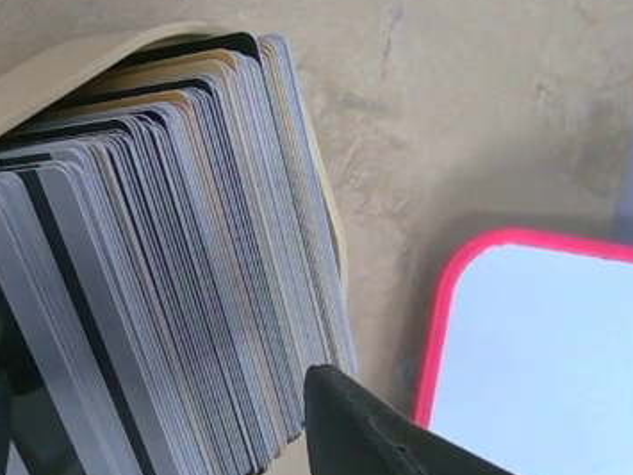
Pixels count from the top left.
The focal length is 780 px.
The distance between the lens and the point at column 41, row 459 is 0.138 metres.
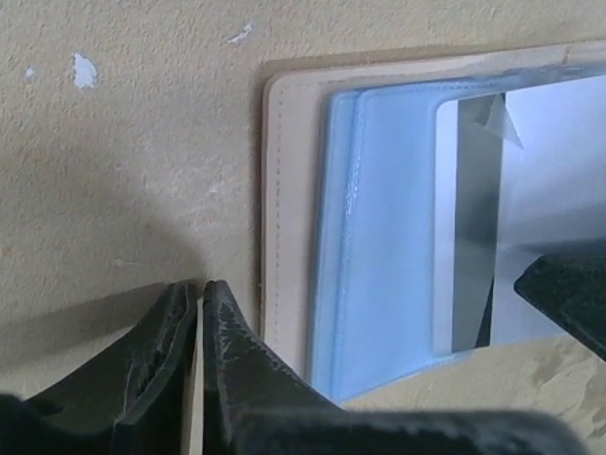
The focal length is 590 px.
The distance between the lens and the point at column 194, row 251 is 0.147 metres.
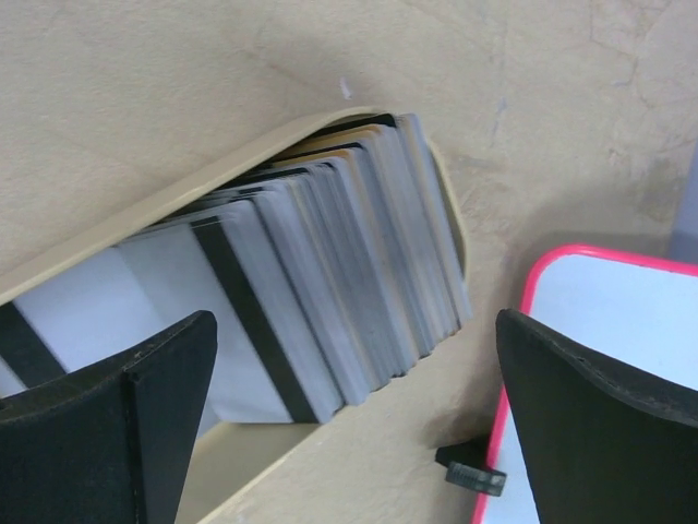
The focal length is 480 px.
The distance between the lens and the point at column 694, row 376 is 0.242 metres.
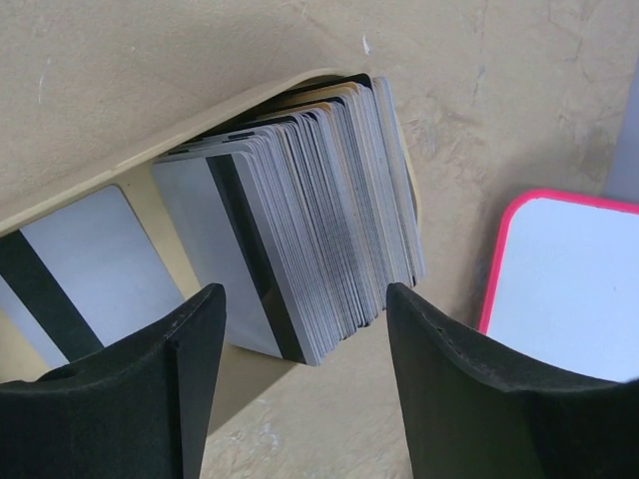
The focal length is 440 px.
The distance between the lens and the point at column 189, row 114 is 0.174 metres.
